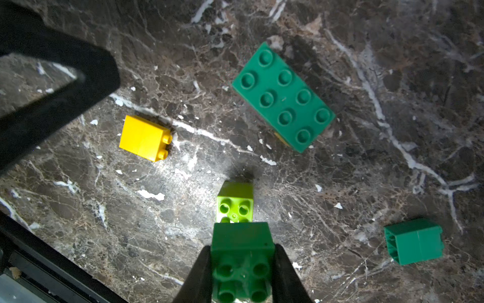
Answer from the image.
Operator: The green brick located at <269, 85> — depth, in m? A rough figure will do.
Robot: 0.11 m
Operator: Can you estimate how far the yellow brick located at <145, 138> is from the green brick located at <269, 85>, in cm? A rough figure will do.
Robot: 13 cm
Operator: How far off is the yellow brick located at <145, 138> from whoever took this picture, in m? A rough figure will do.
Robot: 0.16 m
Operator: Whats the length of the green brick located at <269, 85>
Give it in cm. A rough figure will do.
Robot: 6 cm
